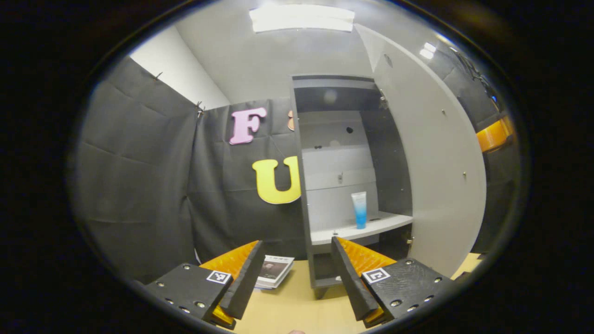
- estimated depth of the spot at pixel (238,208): 0.881 m
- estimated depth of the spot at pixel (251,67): 1.630 m
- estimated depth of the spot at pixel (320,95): 0.581 m
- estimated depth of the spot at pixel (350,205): 0.663 m
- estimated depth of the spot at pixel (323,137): 0.757 m
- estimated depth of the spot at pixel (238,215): 0.869 m
